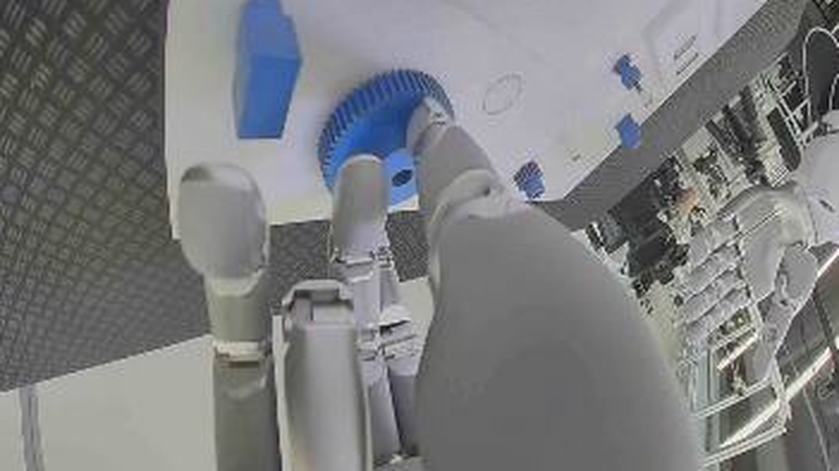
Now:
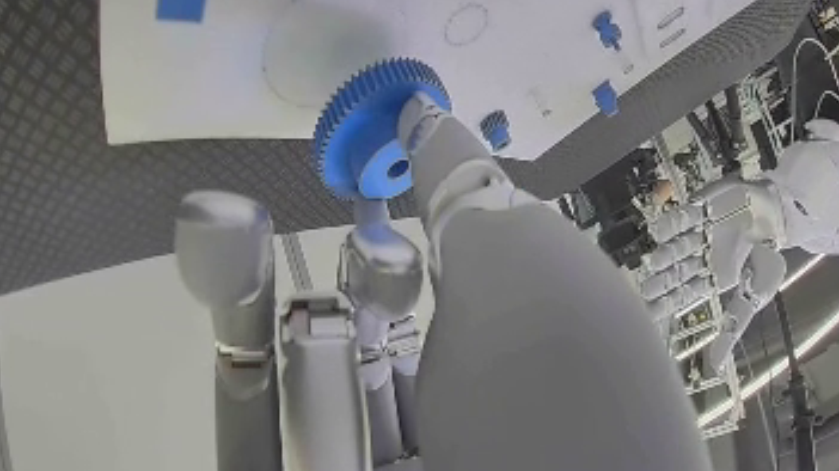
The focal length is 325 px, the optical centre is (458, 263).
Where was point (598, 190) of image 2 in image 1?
[624, 211]
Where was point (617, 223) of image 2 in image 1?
[646, 240]
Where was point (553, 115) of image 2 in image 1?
[582, 158]
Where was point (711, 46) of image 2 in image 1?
[722, 58]
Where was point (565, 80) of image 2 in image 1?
[591, 123]
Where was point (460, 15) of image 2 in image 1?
[497, 88]
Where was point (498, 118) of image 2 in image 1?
[531, 169]
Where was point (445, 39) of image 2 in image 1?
[484, 110]
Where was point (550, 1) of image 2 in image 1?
[576, 59]
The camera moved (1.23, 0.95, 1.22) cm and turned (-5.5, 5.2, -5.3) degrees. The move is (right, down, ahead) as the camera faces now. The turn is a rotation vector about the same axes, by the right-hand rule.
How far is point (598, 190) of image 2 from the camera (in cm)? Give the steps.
Match in image 1: (624, 211)
Lens distortion: too large to triangulate
Depth by eye ~ 205.0 cm
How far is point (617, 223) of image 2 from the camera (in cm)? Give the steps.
Match in image 1: (646, 240)
Lens distortion: too large to triangulate
Depth by eye ~ 198.8 cm
